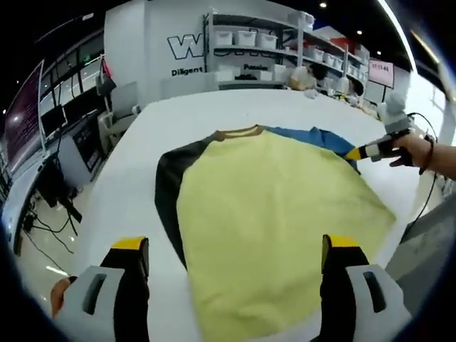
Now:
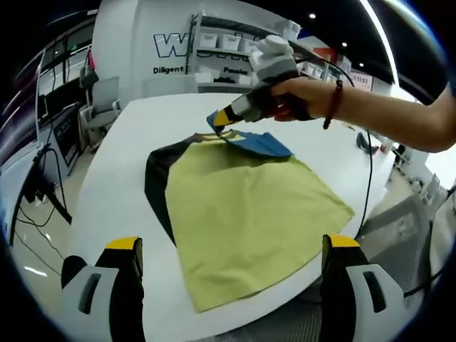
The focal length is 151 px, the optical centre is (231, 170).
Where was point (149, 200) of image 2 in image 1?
[158, 212]
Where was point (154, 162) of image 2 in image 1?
[166, 166]
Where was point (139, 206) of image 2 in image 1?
[147, 218]
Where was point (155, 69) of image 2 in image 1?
[174, 71]
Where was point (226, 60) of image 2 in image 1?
[244, 57]
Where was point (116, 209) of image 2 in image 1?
[122, 220]
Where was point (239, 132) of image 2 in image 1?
[266, 128]
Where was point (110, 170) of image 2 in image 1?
[121, 176]
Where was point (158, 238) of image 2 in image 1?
[166, 259]
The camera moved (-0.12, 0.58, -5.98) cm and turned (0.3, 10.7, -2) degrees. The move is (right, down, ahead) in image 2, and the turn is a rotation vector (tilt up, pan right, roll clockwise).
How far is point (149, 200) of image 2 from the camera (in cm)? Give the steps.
Match in image 1: (158, 212)
Lens distortion: too large to triangulate
Estimated depth ≈ 24.6 cm
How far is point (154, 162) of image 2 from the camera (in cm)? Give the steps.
Match in image 1: (166, 166)
Lens distortion: too large to triangulate
Estimated depth ≈ 27.8 cm
